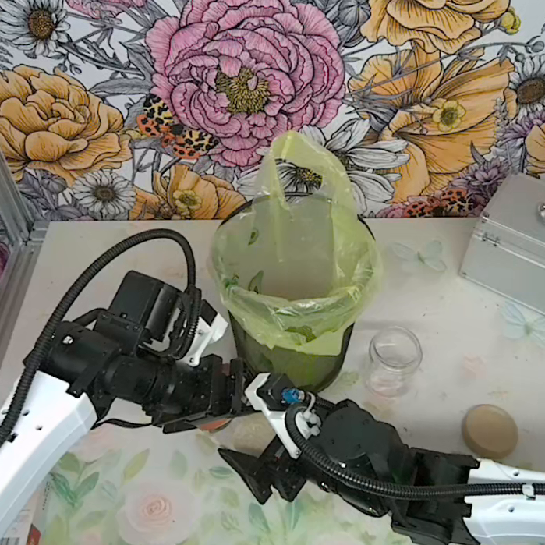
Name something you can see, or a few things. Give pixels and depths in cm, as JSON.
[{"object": "yellow-green plastic bin bag", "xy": [297, 263], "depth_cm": 98.7}]
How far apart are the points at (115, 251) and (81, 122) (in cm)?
63.1
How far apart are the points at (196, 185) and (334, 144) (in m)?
0.29
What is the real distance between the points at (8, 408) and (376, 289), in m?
0.48
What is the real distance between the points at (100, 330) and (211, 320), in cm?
16.3
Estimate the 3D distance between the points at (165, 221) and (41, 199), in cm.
25.9
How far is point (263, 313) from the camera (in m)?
0.76
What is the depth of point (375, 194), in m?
1.23
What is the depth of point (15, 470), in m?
0.45
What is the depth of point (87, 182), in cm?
120.0
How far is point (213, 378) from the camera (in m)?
0.64
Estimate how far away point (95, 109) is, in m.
1.07
